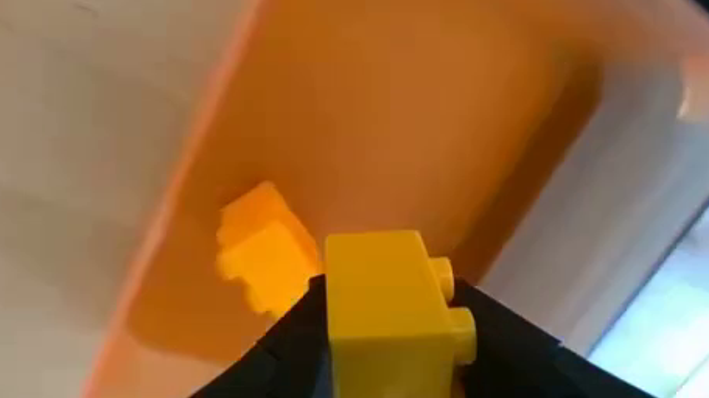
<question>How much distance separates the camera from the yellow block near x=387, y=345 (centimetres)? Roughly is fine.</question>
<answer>7 cm</answer>
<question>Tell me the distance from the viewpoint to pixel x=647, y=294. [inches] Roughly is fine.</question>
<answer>9 in</answer>
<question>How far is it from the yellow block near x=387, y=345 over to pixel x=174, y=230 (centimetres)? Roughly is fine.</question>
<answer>12 cm</answer>
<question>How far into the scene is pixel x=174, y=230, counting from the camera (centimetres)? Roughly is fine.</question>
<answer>18 cm</answer>
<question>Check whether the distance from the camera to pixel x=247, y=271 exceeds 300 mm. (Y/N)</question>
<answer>N</answer>
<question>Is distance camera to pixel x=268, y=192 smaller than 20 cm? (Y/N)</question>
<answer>Y</answer>
